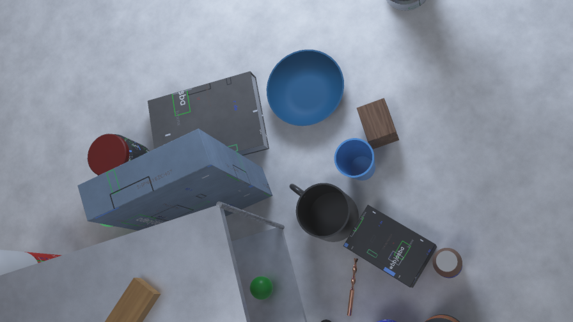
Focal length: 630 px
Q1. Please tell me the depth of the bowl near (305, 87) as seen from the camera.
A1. Around 115.8 cm.

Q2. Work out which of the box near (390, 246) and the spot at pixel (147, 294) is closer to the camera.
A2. Looks like the spot at pixel (147, 294).

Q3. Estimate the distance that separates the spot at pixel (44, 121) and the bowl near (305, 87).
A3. 55.8 cm or so.

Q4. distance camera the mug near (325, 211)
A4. Looks like 110.1 cm.

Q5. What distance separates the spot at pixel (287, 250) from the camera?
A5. I'd say 110.2 cm.

